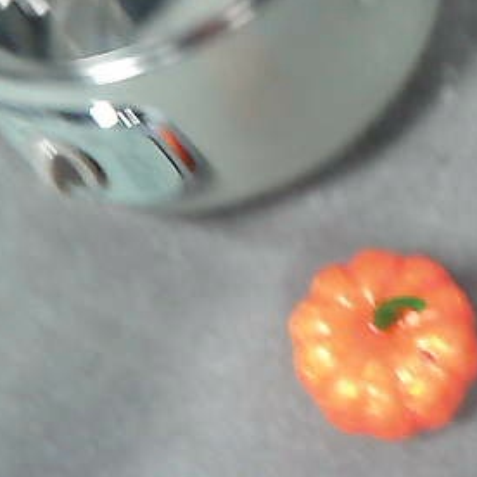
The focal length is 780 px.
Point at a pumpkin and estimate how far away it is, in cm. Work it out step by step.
Location: (386, 346)
Endpoints: (354, 254), (416, 434)
Size in pixels = sqrt((416 - 354)^2 + (434 - 254)^2) = 190 px
Physical size: about 8.1 cm
Distance = focal length * physical size / size in pixels = 780 * 8.1 / 190 = 33.3 cm
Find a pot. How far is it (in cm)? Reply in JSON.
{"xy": [228, 87], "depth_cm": 32.0}
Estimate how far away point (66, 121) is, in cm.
33.5
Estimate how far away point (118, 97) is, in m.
0.317
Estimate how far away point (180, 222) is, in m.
0.437
